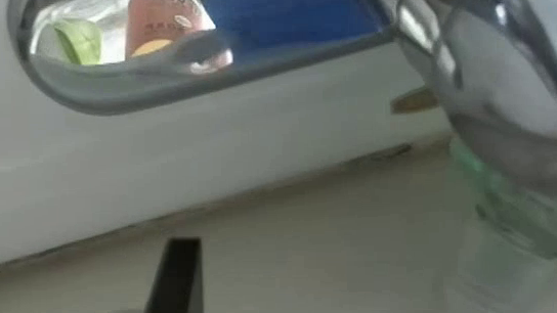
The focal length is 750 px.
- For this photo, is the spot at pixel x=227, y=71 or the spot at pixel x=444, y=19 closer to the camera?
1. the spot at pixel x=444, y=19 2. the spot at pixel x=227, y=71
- 1.
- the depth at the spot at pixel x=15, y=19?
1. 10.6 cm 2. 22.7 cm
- 2.
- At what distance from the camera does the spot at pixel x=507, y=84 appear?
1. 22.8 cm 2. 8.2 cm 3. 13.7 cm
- 3.
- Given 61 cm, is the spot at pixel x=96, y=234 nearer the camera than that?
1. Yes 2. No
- 1.
